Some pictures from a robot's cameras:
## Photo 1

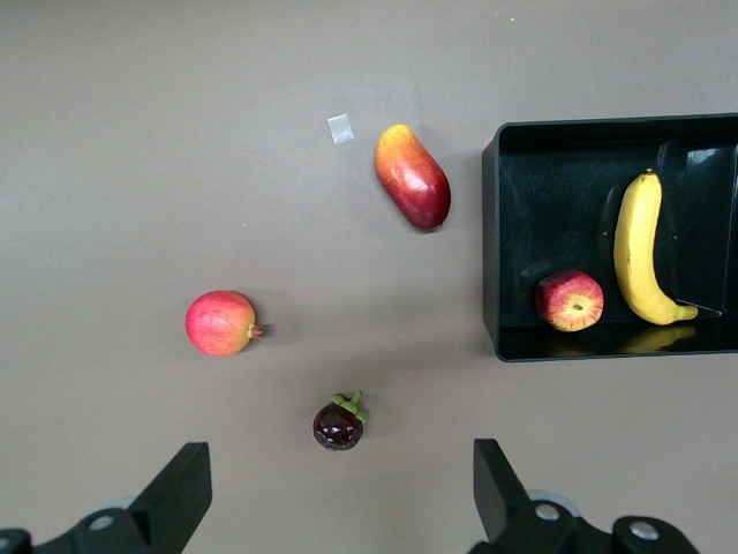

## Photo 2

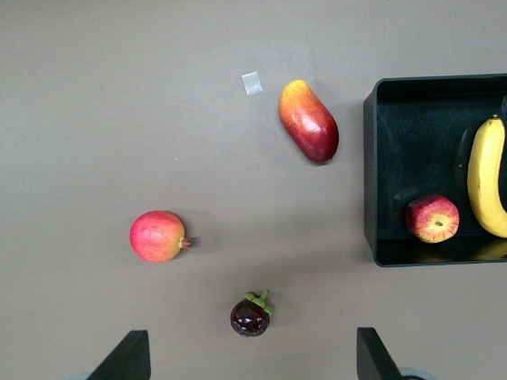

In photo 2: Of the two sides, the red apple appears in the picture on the right.
